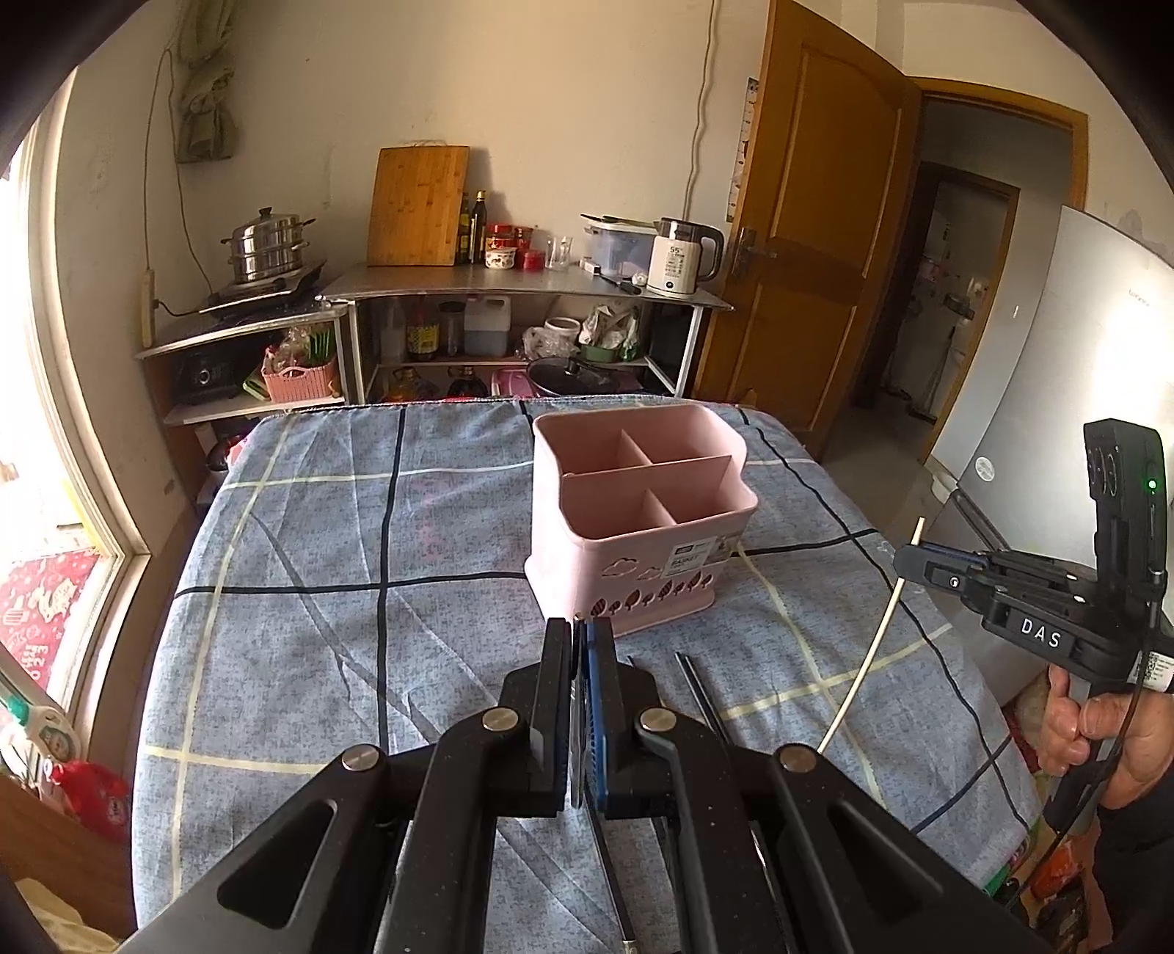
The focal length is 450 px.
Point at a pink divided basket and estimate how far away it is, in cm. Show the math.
Pixel: (639, 514)
Opposite edges: (631, 406), (648, 626)
Apparent size = sqrt((648 - 631)^2 + (626 - 406)^2) = 221 px
Real size ≈ 17.2 cm
Depth = focal length * real size / apparent size = 450 * 17.2 / 221 = 35.0 cm
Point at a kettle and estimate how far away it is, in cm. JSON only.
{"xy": [683, 257], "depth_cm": 112.2}
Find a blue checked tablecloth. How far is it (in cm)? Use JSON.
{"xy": [331, 624], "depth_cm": 30.4}
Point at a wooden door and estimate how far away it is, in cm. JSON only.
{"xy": [808, 243], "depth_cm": 122.7}
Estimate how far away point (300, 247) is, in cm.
98.0
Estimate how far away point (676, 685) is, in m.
0.311
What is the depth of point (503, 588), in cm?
36.0
